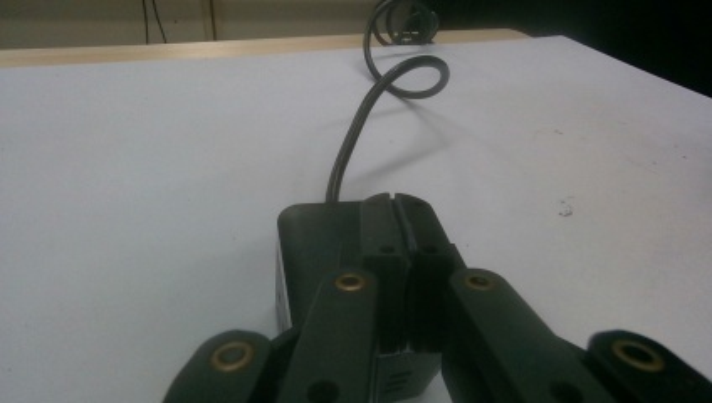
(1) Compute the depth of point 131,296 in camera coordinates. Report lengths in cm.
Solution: Approx. 17.5 cm
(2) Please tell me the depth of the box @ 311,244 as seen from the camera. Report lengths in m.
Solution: Approx. 0.113 m
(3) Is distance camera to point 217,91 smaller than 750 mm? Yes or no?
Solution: Yes
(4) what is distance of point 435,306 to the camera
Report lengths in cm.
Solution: Approx. 8.2 cm
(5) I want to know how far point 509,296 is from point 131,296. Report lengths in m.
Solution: Approx. 0.175 m
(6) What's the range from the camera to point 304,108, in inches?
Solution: Approx. 12.5 in
